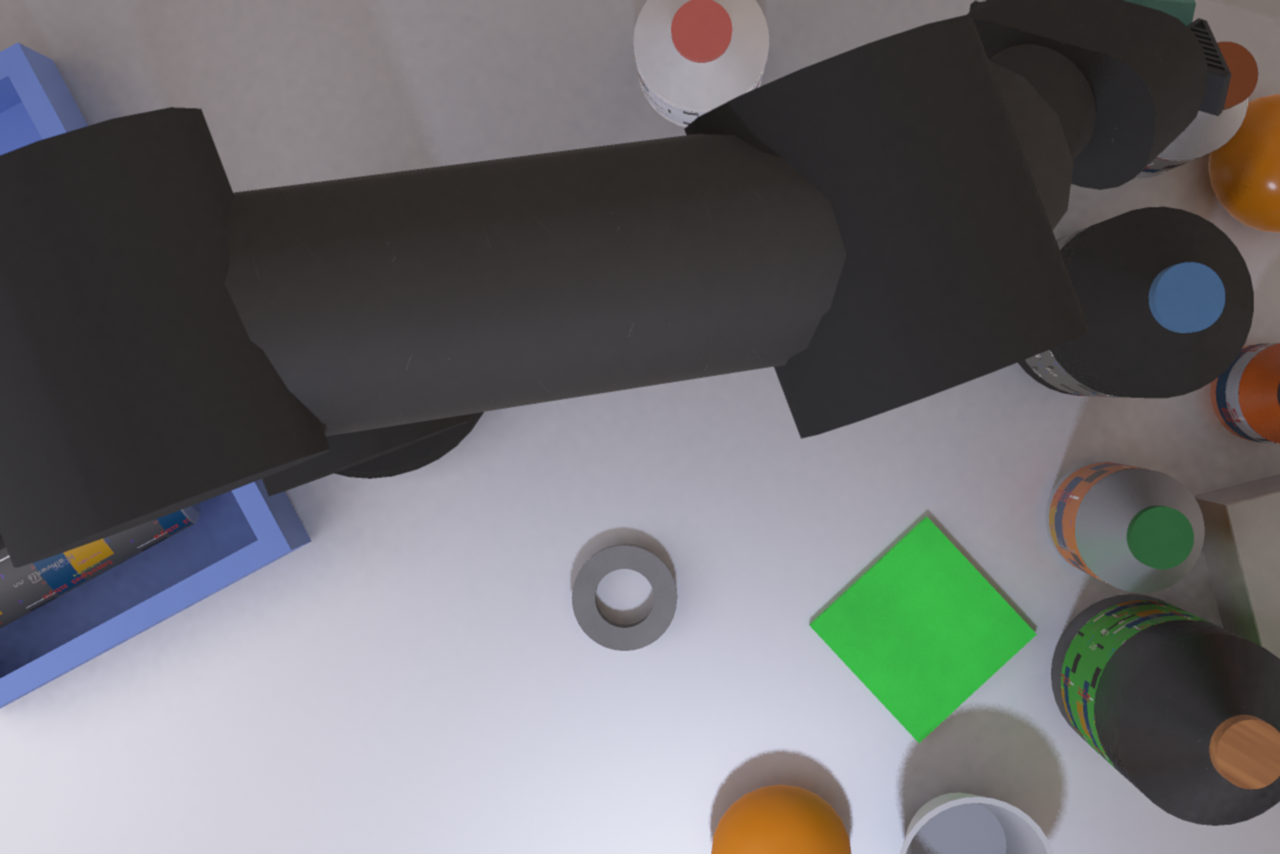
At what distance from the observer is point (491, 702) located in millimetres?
1456

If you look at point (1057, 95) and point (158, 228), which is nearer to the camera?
point (158, 228)

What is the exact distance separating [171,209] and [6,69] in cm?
63.4

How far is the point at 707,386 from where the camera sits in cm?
145.0

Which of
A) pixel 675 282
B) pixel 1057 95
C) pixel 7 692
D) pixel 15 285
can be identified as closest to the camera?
pixel 15 285

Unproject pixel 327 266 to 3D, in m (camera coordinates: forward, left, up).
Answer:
(0.804, 0.095, 0.049)

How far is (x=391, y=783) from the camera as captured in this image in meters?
1.46

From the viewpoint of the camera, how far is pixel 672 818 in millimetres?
1455

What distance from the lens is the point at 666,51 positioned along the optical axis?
132.0 centimetres

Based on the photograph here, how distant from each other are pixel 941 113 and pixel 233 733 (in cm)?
73.5

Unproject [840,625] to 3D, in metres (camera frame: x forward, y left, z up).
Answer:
(1.443, -0.109, -0.108)

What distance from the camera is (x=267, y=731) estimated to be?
145.8 centimetres

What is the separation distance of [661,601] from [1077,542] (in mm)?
235

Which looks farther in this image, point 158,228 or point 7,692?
point 7,692

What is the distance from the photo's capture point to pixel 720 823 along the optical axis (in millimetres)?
1414

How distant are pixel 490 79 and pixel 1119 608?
1.453 ft

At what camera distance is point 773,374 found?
145.0 centimetres
